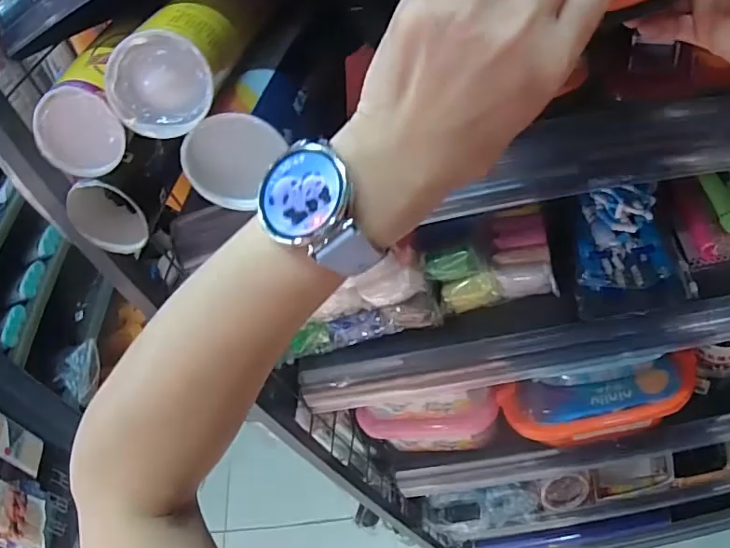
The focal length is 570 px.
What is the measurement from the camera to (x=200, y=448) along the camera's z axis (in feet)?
0.802

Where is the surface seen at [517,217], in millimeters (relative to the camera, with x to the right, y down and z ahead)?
(164, -63, 604)

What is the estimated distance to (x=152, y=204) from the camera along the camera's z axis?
0.378 meters

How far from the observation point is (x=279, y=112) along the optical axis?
327 millimetres

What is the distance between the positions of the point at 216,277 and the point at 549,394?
53.6cm

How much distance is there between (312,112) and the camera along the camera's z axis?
349 mm

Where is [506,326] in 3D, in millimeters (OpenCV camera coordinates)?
(147, 54, 583)

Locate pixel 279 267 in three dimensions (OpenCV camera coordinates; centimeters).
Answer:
(-3.6, -0.3, 23.9)

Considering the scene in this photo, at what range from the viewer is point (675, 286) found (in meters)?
0.526

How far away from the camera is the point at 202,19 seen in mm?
291

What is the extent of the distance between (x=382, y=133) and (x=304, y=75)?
0.517 feet

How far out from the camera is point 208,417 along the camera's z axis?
9.52 inches

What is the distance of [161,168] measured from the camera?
1.264ft

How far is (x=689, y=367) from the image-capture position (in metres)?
0.613
